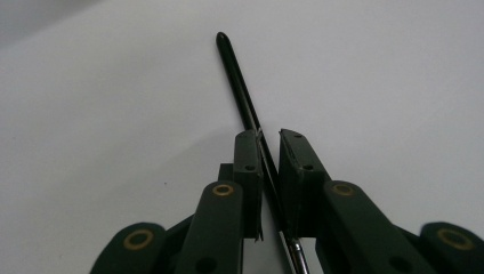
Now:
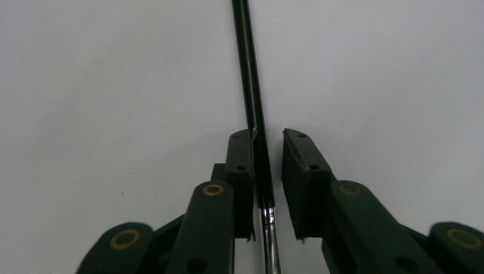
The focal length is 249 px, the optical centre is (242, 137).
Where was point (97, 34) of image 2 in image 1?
[184, 43]
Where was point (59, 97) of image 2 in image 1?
[135, 83]
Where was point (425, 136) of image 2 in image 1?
[471, 188]
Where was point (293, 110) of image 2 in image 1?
[348, 139]
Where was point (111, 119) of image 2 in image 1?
[177, 111]
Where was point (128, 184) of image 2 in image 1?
[177, 175]
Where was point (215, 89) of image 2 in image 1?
[278, 106]
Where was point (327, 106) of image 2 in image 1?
[378, 142]
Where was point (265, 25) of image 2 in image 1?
[328, 66]
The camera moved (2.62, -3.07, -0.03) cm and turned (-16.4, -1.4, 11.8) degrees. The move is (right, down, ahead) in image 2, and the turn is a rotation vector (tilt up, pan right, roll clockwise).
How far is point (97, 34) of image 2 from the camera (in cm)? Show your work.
In image 1: (184, 43)
Lens distortion: small
Corrected for the turn = (184, 43) rotated by (16.4, 1.4, -11.8) degrees = (153, -33)
Parallax in y = -33 - 34 = -67 px
Pixels from centre = -33 - 137 = -170 px
Depth = (focal length * move down - pixels from centre * move ahead) / parallax = (249 * (-3.07) - (-170) * (-0.03)) / (-67) = (-764.43 - 5.1) / (-67) = -769.53 / (-67) = 11.5 cm
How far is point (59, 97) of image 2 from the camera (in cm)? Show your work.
In image 1: (135, 83)
Lens distortion: small
Corrected for the turn = (135, 83) rotated by (16.4, 1.4, -11.8) degrees = (115, 29)
Parallax in y = 29 - 97 = -68 px
Pixels from centre = 29 - 137 = -108 px
Depth = (focal length * move down - pixels from centre * move ahead) / parallax = (249 * (-3.07) - (-108) * (-0.03)) / (-68) = (-764.43 - 3.24) / (-68) = -767.67 / (-68) = 11.3 cm
